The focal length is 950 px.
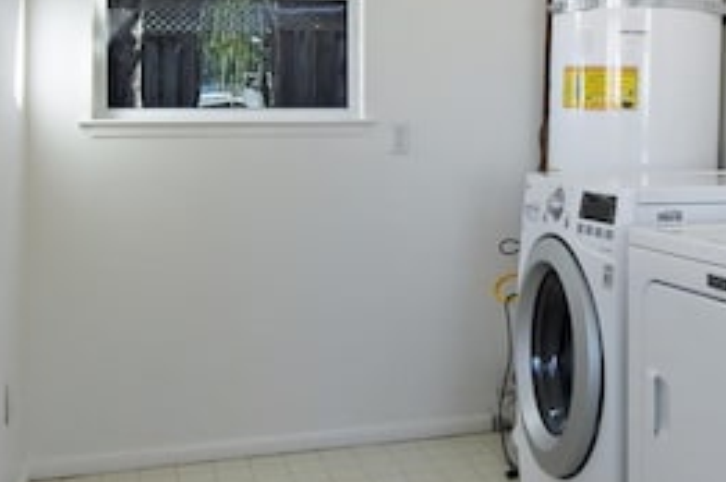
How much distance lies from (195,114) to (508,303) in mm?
1323

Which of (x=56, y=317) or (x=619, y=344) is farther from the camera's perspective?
(x=56, y=317)

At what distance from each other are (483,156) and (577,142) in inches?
22.4

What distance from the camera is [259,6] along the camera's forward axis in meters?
3.39

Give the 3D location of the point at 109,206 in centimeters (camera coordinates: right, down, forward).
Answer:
(-83, -13, 330)

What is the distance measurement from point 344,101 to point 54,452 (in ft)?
4.97

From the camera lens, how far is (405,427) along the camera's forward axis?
358 cm

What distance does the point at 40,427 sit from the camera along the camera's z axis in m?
3.36

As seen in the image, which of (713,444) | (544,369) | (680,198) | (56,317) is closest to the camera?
(713,444)

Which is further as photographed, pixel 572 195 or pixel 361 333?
pixel 361 333

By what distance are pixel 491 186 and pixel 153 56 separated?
4.24 feet

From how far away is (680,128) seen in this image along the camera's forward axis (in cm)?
292

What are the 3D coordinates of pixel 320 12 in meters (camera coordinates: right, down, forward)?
(-0.15, -0.83, 3.42)

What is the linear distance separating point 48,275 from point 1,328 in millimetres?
526

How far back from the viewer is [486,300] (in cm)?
358

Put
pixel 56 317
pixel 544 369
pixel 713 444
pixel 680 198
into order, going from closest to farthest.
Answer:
pixel 713 444
pixel 680 198
pixel 544 369
pixel 56 317

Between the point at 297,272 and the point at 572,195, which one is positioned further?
the point at 297,272

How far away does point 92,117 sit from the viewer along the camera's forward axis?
327 centimetres

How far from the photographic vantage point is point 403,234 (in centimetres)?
350

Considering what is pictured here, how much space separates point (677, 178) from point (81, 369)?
206cm

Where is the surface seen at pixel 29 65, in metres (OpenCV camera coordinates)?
(-1.06, -0.58, 3.19)

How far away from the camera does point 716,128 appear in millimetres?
3002

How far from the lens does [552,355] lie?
2683 mm
